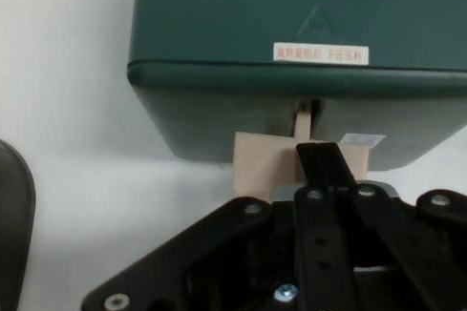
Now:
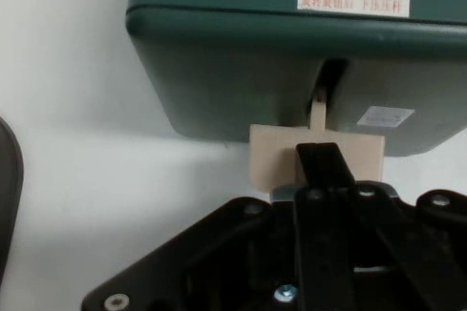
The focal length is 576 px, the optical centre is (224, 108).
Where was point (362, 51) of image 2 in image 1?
[331, 93]
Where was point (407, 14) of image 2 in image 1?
[366, 62]
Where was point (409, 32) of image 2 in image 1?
[369, 77]
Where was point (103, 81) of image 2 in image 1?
[105, 109]
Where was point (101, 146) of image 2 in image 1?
[106, 170]
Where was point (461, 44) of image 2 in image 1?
[414, 86]
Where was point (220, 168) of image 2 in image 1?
[216, 187]
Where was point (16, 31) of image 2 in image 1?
[23, 65]
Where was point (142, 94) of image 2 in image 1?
[142, 121]
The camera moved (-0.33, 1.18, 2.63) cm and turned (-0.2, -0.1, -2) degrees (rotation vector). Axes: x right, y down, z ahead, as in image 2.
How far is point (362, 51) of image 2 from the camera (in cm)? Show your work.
Match in image 1: (331, 93)
Lens distortion: small
With the camera's turn undone = (331, 93) rotated by (0.2, 0.1, 2) degrees = (333, 95)
Disparity in y = 95 − 51 = 44 px
Pixels from centre = 95 − 108 = -13 px
Depth = (focal length × move down − pixels from centre × move ahead) / disparity = (576 × 1.18 − (-13) × 2.63) / 44 = (679.68 − (-34.19)) / 44 = 713.87 / 44 = 16.2 cm
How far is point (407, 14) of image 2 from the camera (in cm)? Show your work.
Match in image 1: (366, 62)
Lens distortion: small
With the camera's turn undone = (366, 62) rotated by (0.2, 0.1, 2) degrees = (369, 65)
Disparity in y = 65 − 14 = 51 px
Pixels from centre = 65 − 108 = -43 px
Depth = (focal length × move down − pixels from centre × move ahead) / disparity = (576 × 1.18 − (-43) × 2.63) / 51 = (679.68 − (-113.09)) / 51 = 792.77 / 51 = 15.5 cm
